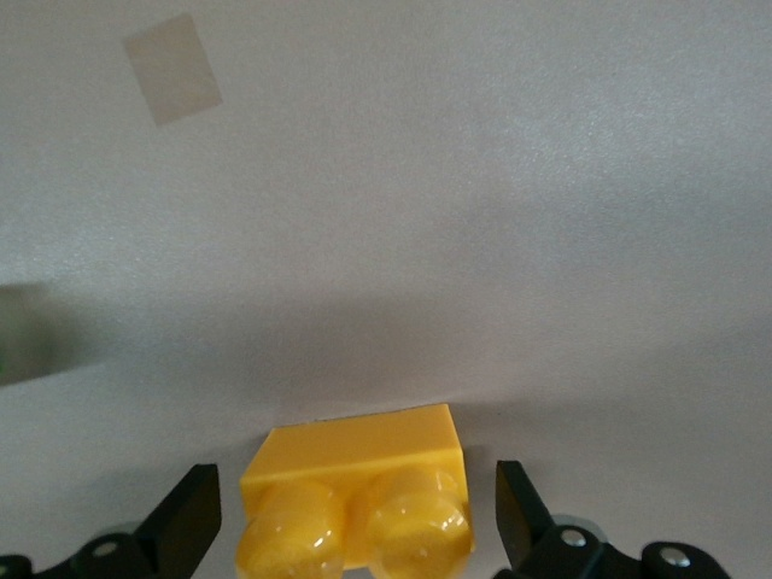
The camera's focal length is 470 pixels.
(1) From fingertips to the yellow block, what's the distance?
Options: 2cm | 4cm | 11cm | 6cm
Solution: 4cm
